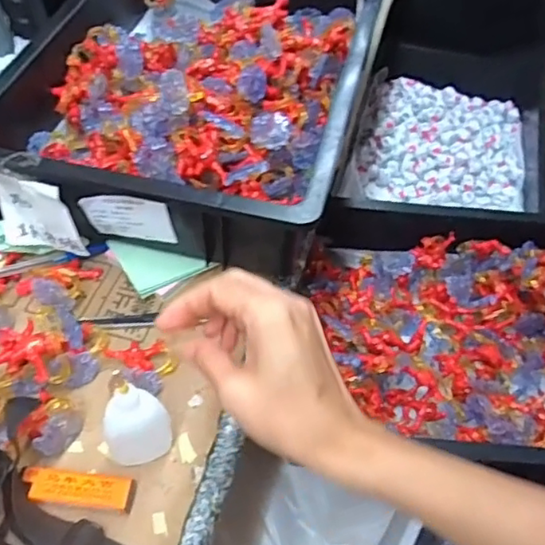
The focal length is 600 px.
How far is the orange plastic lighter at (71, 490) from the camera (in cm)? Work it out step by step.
Edge pixels: (23, 479), (134, 492)
Actual size ≈ 7.6 cm
Size in pixels = sqrt((134 - 23)^2 + (492 - 479)^2) = 112 px
Depth = focal length * actual size / size in pixels = 600 * 7.6 / 112 = 40.7 cm
